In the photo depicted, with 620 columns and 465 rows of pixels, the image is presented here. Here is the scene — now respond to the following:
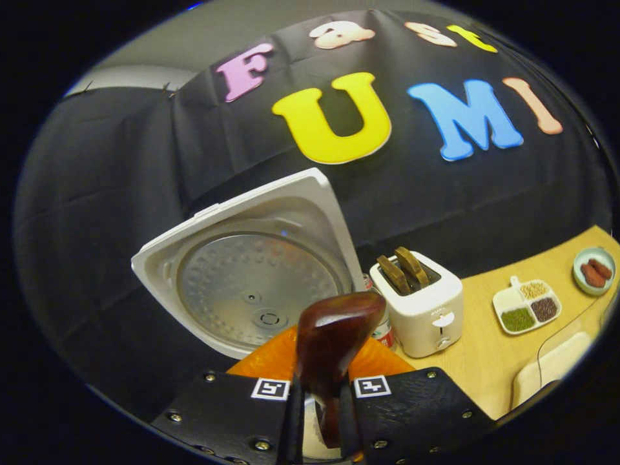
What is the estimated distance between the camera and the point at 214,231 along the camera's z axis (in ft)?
0.53

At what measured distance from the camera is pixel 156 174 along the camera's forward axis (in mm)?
620

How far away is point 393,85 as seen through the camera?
42.6 centimetres

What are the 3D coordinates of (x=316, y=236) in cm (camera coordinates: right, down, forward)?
(0.5, 0.4, 17.3)

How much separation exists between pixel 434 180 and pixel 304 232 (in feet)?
1.61

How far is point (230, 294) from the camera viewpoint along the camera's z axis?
7.53 inches

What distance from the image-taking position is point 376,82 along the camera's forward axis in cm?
43.4

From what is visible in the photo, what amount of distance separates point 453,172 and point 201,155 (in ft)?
2.60

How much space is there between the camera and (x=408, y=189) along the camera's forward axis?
50.6 cm

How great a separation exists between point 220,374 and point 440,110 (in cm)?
72.5

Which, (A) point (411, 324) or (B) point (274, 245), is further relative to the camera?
(A) point (411, 324)

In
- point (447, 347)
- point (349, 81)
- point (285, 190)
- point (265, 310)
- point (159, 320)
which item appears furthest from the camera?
point (159, 320)

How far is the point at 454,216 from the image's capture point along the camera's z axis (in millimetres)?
486

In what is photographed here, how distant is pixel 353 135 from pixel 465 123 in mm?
364

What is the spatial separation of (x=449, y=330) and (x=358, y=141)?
1.727ft

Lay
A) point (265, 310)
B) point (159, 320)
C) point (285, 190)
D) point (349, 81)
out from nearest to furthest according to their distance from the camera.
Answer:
point (285, 190), point (265, 310), point (349, 81), point (159, 320)

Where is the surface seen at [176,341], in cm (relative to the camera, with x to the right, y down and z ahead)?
(-61.7, 55.4, 67.2)

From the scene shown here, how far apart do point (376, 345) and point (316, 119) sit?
58.9 cm

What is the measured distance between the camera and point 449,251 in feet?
1.69

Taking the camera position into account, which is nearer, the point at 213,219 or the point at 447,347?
the point at 213,219

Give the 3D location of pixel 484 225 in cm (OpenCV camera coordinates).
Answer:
(52.1, -2.6, 45.9)

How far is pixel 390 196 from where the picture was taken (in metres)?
0.52

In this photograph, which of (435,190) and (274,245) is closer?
(274,245)
